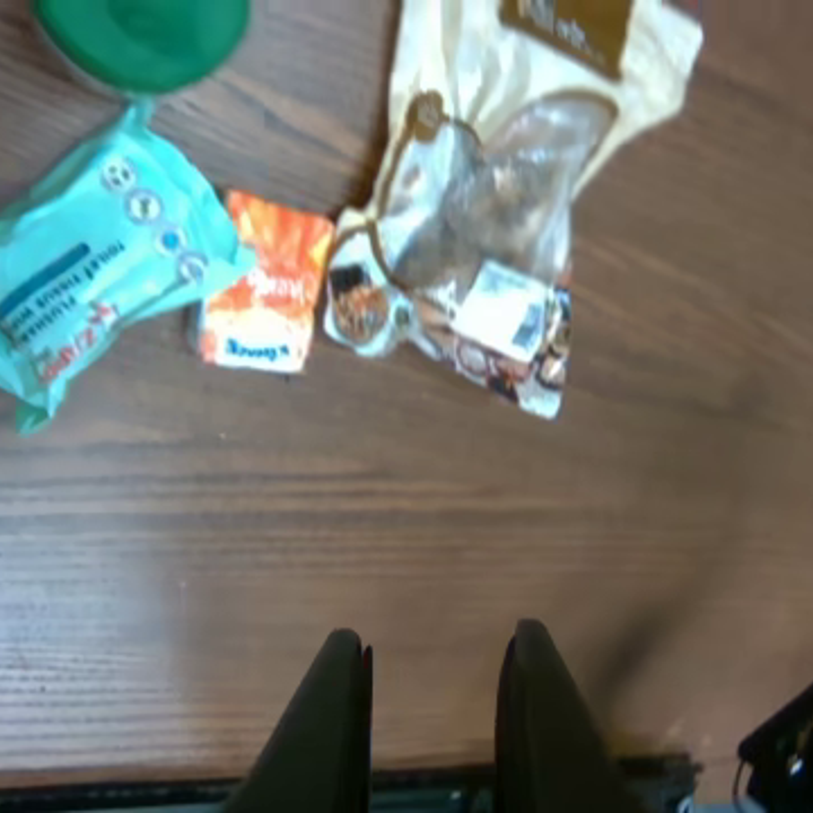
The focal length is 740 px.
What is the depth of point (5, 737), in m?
0.366
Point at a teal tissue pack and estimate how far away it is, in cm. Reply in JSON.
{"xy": [116, 247], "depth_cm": 28.9}
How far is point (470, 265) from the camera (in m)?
0.355
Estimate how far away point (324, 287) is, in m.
0.342
